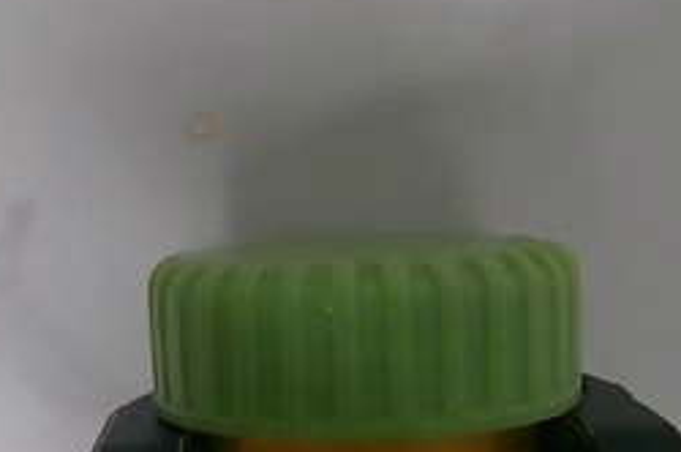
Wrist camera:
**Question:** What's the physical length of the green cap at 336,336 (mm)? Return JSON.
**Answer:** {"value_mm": 32}

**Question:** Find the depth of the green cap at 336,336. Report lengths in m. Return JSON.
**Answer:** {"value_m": 0.072}

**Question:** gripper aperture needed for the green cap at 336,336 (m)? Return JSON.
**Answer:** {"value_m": 0.014}

